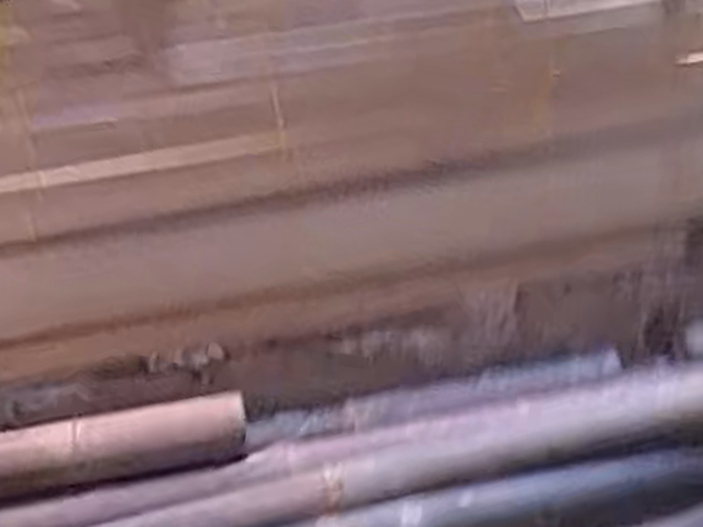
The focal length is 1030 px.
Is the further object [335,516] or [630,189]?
[335,516]

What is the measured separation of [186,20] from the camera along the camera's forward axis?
78.5cm

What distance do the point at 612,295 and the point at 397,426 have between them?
32.9 centimetres

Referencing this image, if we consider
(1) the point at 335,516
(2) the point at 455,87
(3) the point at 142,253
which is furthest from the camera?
(1) the point at 335,516

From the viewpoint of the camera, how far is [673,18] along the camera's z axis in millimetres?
873

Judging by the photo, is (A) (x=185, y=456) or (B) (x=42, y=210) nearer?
(B) (x=42, y=210)

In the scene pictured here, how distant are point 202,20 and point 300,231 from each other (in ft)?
0.58

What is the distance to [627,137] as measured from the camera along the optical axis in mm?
778

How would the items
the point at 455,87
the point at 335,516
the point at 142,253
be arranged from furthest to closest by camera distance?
the point at 335,516, the point at 455,87, the point at 142,253

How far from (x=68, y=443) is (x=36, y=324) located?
0.56 metres

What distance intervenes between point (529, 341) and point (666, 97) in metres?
0.67

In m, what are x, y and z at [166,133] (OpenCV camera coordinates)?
(-0.145, -0.102, 0.820)

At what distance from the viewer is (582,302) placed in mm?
1355

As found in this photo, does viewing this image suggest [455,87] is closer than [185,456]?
Yes

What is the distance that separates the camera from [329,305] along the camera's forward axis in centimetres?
83.3

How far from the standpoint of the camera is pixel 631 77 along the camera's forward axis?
30.92 inches

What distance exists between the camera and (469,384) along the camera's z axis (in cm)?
138.6

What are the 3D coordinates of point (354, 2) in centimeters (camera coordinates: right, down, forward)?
(0.2, -19.9, 79.8)

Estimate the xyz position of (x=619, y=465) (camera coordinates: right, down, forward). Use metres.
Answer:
(0.320, 0.241, 1.218)

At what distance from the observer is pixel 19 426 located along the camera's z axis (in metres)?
1.29

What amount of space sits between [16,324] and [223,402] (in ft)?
1.84

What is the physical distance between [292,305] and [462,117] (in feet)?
0.67

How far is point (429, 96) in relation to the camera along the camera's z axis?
33.58 inches
